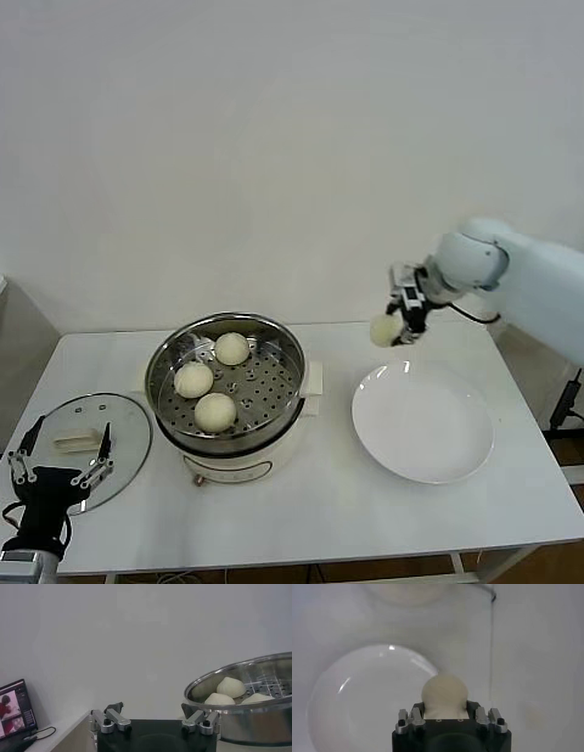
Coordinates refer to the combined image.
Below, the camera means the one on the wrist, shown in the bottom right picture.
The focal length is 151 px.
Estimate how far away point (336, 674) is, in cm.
32.8
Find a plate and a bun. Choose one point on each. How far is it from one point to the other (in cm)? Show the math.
Plate: pixel (360, 703), depth ≈ 35.4 cm
Bun: pixel (445, 693), depth ≈ 22.8 cm
Difference in the image plane ≈ 20.0 cm
Depth difference = 35.4 - 22.8 = 12.6 cm
Total distance = √(difference in the image plane² + depth difference²) = √(20.0² + 12.6²) = 23.6 cm
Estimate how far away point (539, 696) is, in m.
0.354
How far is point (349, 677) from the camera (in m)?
0.343
